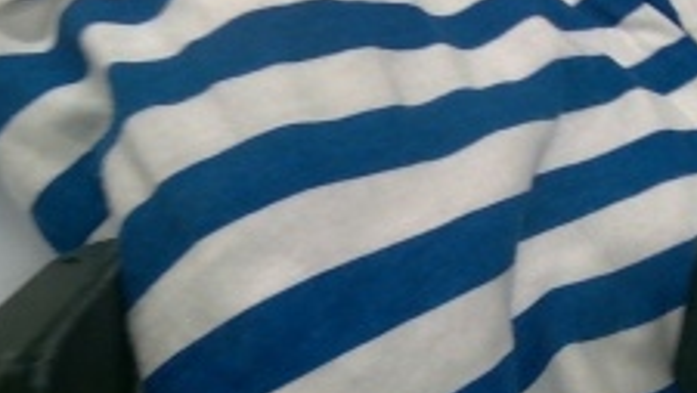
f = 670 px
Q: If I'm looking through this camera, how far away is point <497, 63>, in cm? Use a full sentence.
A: The distance between the lens and point <497, 63> is 10.9 cm.
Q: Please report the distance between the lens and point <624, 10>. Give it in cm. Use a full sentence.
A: The camera is separated from point <624, 10> by 13.1 cm.
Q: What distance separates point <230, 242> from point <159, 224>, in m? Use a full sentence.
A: The estimated distance from point <159, 224> to point <230, 242> is 0.010 m.
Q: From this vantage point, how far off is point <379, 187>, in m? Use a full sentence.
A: The distance from the camera to point <379, 187> is 0.088 m.
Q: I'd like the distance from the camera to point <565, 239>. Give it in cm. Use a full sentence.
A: The depth of point <565, 239> is 9.5 cm.
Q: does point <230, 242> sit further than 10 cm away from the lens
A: Nope
